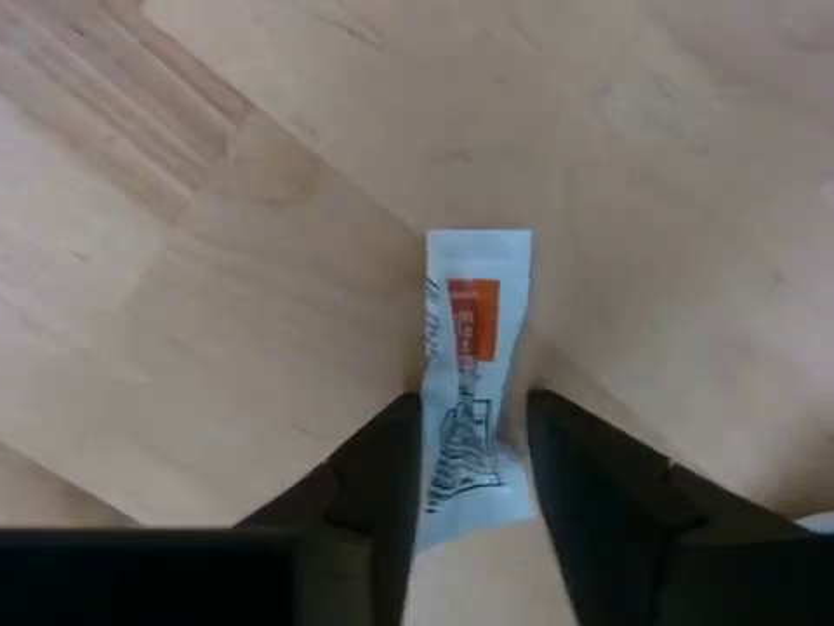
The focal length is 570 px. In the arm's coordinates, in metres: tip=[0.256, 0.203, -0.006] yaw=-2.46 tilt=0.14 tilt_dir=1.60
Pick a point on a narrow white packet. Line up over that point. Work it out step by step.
Narrow white packet: pixel (480, 331)
Where the gripper would land: (473, 411)
Gap right in the image ≈ 0.000 m
Gap up in the image ≈ 0.019 m
Image right, in the arm's axes = (cos(yaw), sin(yaw)) = (cos(-2.46), sin(-2.46)) = (-0.777, -0.630)
Image up, in the arm's axes = (-sin(yaw), cos(yaw)) = (0.630, -0.777)
Move = gap right × image right + gap up × image up = 0.000 × (-0.777, -0.630) + 0.019 × (0.630, -0.777) = (0.012, -0.015) m
Goal = tip + move = (0.256, 0.203) + (0.012, -0.015) = (0.268, 0.188) m
Distance to move = √(0.012² + (-0.015)²) = 0.019 m
Lined up already (within 0.02 m)? 0.019 < 0.02, so yes
